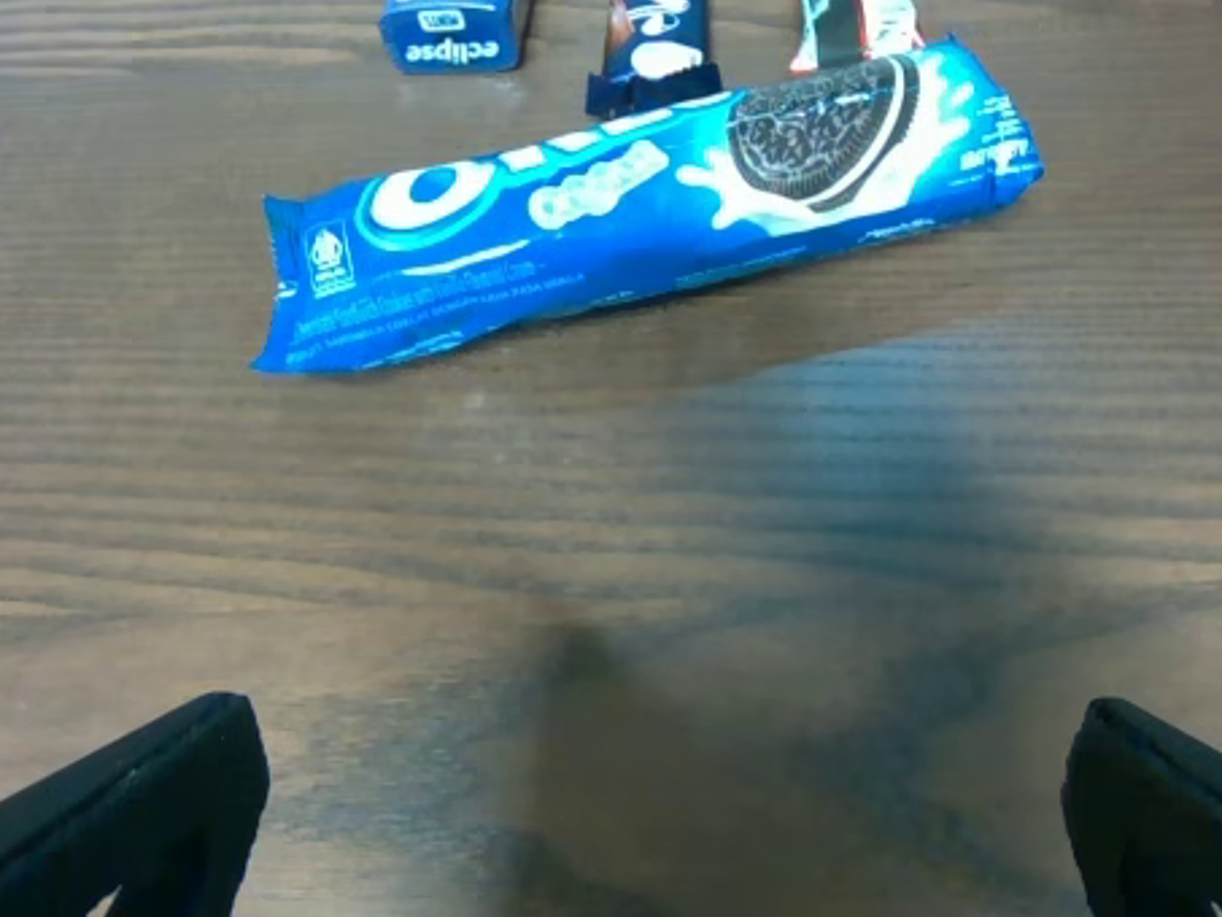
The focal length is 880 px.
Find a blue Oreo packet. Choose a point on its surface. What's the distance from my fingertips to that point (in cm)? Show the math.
Where the fingertips would meet: pixel (646, 742), depth ≈ 9.5 cm
Blue Oreo packet: pixel (718, 187), depth ≈ 19.3 cm
Forward = object depth - fingertip depth = 19.3 - 9.5 = 9.8 cm
Right of the fingertips ≈ 1.5 cm
Down from the fingertips ≈ -8.8 cm
Straight-line distance = √(forward² + right² + down²) = √(9.8² + 1.5² + (-8.8)²) = 13.3 cm
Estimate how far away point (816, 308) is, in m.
0.220
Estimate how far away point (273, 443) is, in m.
0.213
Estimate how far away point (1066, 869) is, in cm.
15.9
